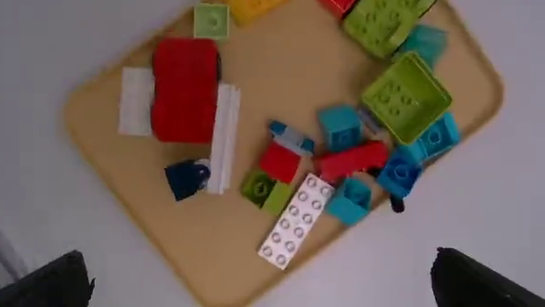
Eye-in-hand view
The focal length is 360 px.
> Along the gripper's forward direction, how far do the fingertips have left to the rectangular wood-look tray @ (x=212, y=269)? Answer in a sentence.
In the pointing direction, the distance still to close between the jaws and the rectangular wood-look tray @ (x=212, y=269) is 19.4 cm.
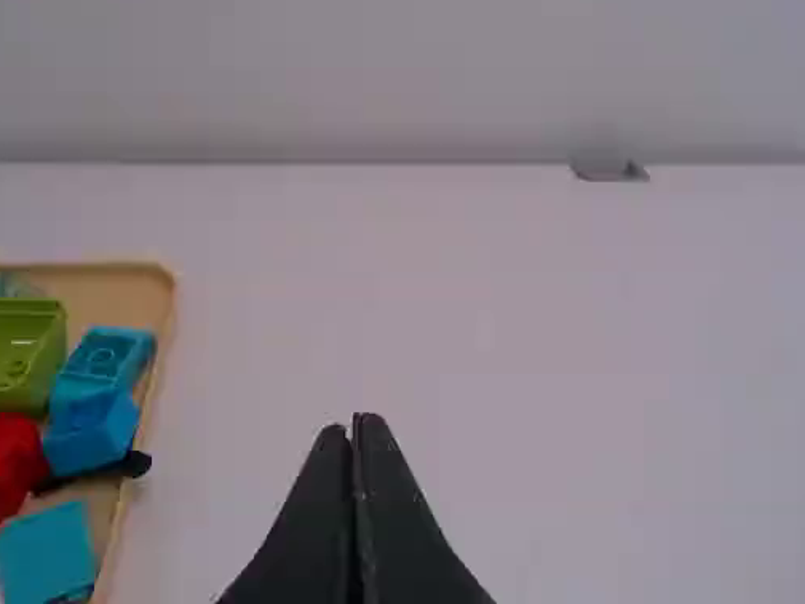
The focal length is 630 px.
> Along the gripper's forward direction, how far do the fingertips have left to the cyan block @ (x=47, y=552)? Answer in a sentence.
In the pointing direction, the distance still to close between the jaws and the cyan block @ (x=47, y=552) is 9.0 cm.
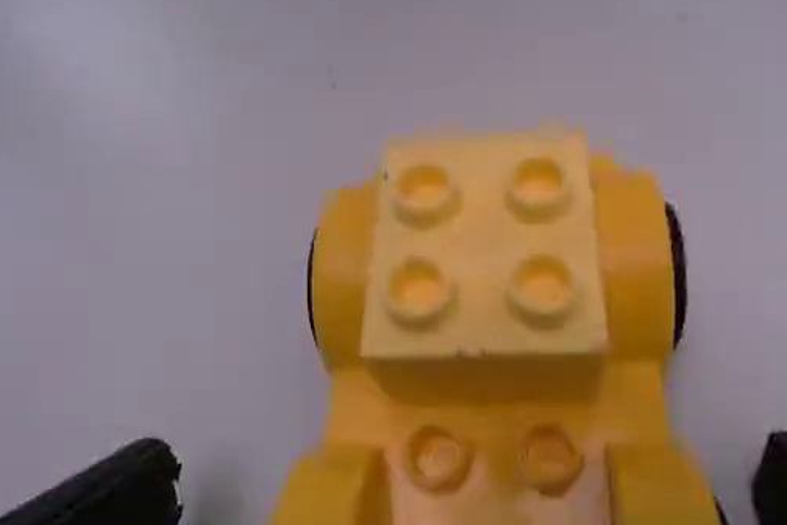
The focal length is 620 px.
> Along the gripper's forward direction, how far do the fingertips have left to the paler yellow block @ (x=478, y=247)? Answer in a sentence.
In the pointing direction, the distance still to close between the jaws and the paler yellow block @ (x=478, y=247) is 0.7 cm.
